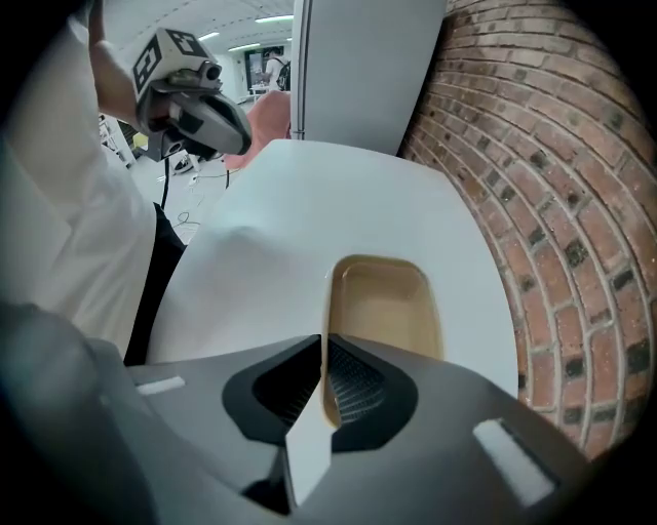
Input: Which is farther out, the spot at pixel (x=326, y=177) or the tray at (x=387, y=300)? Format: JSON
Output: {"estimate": "spot at pixel (x=326, y=177)"}
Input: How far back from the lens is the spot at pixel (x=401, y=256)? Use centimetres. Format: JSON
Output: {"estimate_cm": 23.2}
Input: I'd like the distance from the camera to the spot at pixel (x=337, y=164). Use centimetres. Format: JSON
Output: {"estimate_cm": 35.4}
